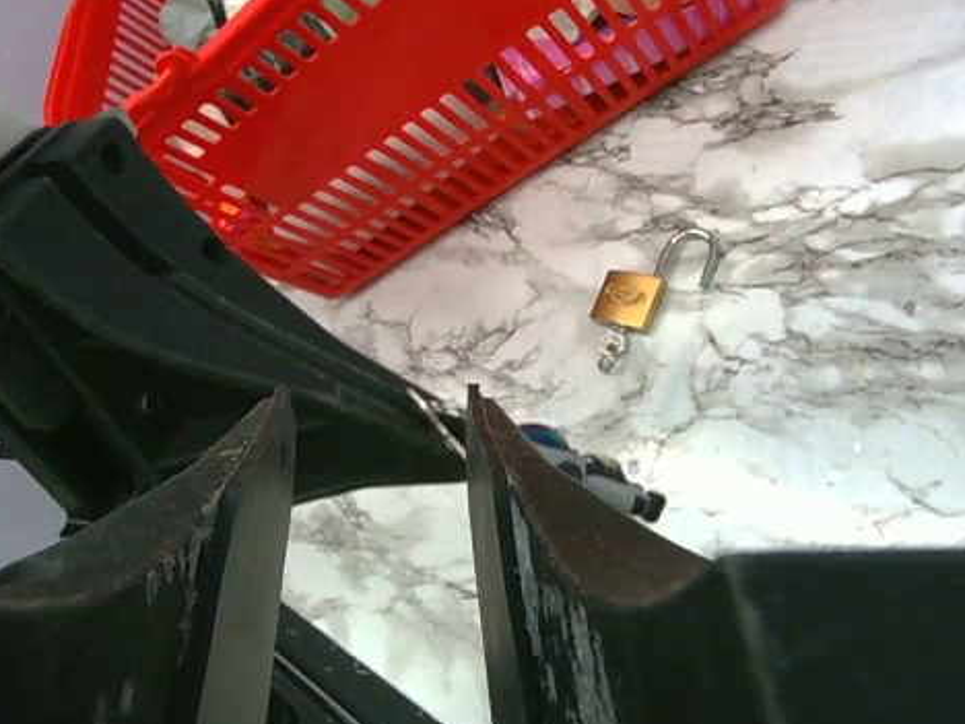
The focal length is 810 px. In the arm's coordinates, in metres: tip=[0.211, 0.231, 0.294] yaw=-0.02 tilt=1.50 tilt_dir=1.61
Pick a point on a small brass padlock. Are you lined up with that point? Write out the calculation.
Small brass padlock: at (627, 300)
Spot straight below the gripper: (849, 657)
Gap right in the image ≈ -0.055 m
Gap up in the image ≈ 0.194 m
Image right, in the arm's axes = (cos(yaw), sin(yaw)) = (cos(-0.02), sin(-0.02)) = (1.000, -0.020)
Image up, in the arm's axes = (-sin(yaw), cos(yaw)) = (0.020, 1.000)
Move = gap right × image right + gap up × image up = -0.055 × (1.000, -0.020) + 0.194 × (0.020, 1.000) = (-0.051, 0.195) m
New position = tip + move = (0.211, 0.231) + (-0.051, 0.195) = (0.160, 0.426) m
Distance to move = √((-0.051)² + 0.195²) = 0.202 m
Lined up (within 0.02 m)? 0.202 ≥ 0.02, so no
